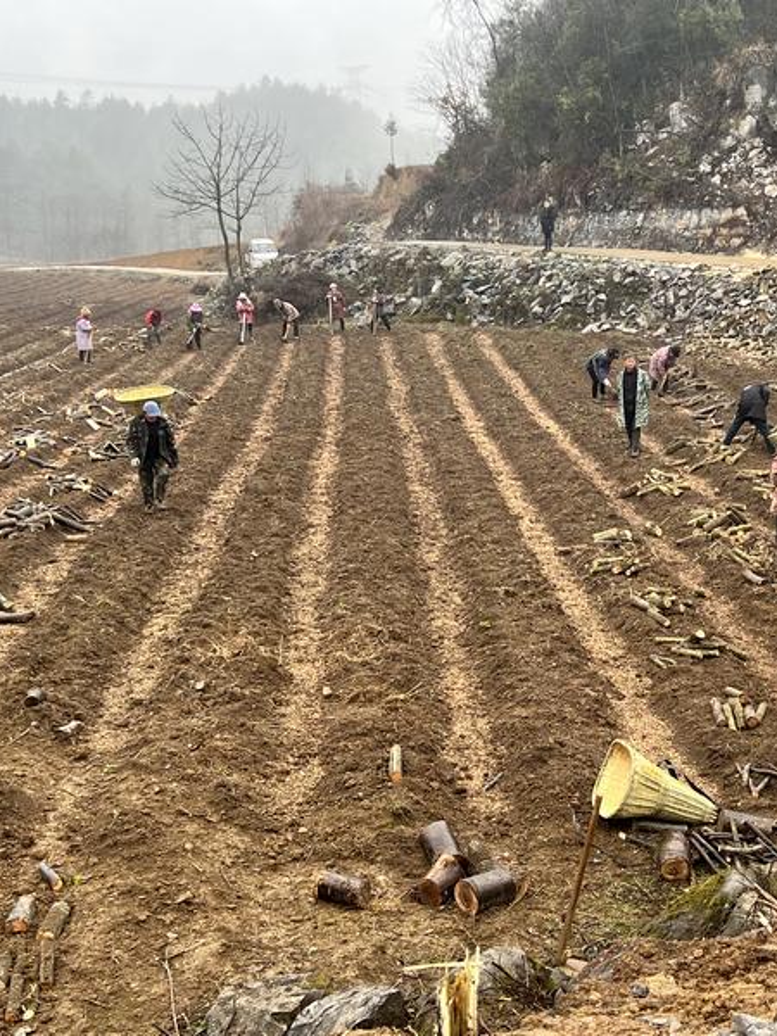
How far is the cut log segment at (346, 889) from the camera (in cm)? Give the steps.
Edges: (315, 885), (371, 895)
Physical size ≈ 35.5 cm
Apparent size = √((371 - 315)² + (895 - 885)²) = 57 px
Focal length ≈ 980 px
Depth = focal length × physical size / apparent size = 980 × 35.5 / 57 = 610.4 cm
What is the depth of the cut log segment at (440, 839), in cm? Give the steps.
Edges: (431, 822), (445, 855)
Physical size ≈ 25.0 cm
Apparent size = √((445 - 431)² + (855 - 822)²) = 36 px
Depth = focal length × physical size / apparent size = 980 × 25.0 / 36 = 680.6 cm
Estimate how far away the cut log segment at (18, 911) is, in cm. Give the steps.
Edges: (32, 893), (13, 934)
Physical size ≈ 27.7 cm
Apparent size = √((32 - 13)² + (934 - 893)²) = 45 px
Depth = focal length × physical size / apparent size = 980 × 27.7 / 45 = 603.2 cm
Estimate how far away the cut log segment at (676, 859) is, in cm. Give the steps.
Edges: (674, 830), (674, 882)
Physical size ≈ 34.0 cm
Apparent size = 882 - 830 = 52 px
Depth = focal length × physical size / apparent size = 980 × 34.0 / 52 = 640.8 cm
